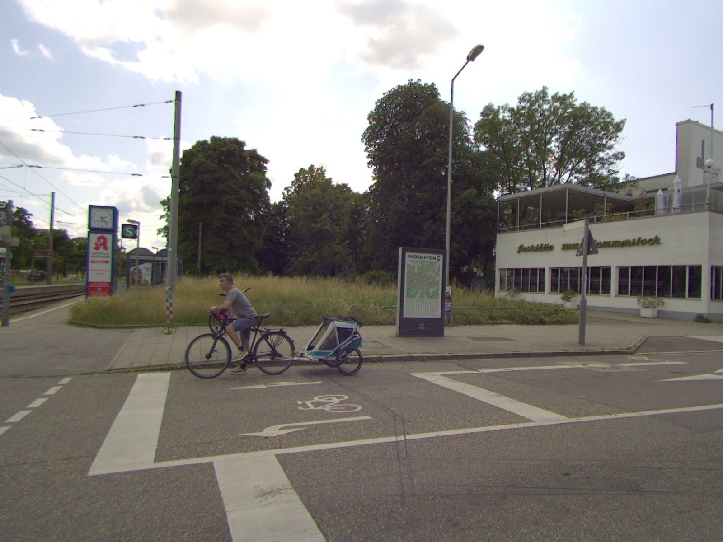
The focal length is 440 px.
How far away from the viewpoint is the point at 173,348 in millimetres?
8747

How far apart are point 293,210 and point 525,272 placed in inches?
1363

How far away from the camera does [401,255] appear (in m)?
12.1

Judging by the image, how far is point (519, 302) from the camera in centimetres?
1719

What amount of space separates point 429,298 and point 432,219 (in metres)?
22.0

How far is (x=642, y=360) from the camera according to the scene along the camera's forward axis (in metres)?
9.63

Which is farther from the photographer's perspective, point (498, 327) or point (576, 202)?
point (576, 202)

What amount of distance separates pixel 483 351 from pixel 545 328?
5062 mm

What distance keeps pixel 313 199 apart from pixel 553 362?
4913 cm

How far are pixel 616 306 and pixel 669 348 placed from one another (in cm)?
1293

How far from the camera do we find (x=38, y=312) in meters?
14.6

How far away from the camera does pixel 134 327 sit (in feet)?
35.9

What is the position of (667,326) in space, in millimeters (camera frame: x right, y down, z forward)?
(11779, 2060, 17258)

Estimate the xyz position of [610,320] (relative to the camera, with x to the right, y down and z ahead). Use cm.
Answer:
(1002, 191, 1802)

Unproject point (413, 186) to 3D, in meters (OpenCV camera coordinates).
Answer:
(4.10, -6.41, 35.10)

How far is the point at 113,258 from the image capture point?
1615cm

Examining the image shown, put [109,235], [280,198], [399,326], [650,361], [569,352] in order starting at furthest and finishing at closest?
[280,198] > [109,235] > [399,326] > [569,352] > [650,361]

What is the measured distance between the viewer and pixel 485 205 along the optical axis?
31.6 m

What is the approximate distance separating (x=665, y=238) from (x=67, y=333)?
24.8 m

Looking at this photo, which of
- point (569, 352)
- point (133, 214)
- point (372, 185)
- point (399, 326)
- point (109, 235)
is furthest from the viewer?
point (372, 185)

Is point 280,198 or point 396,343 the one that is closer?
point 396,343

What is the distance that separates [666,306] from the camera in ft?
70.4

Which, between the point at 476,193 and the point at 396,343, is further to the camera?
the point at 476,193
